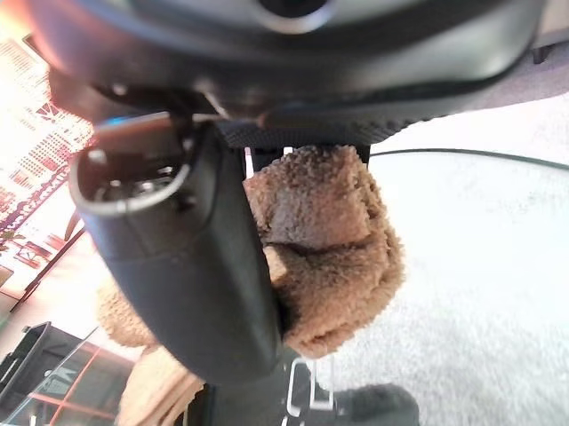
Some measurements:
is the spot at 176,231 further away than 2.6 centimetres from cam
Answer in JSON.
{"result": true}
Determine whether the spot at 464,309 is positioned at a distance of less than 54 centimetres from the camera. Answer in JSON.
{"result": true}
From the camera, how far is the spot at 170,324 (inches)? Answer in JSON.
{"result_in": 2.5}
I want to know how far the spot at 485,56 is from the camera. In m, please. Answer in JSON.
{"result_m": 0.044}
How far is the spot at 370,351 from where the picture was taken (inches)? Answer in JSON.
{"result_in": 18.8}
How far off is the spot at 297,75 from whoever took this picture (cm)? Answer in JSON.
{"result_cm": 4.5}
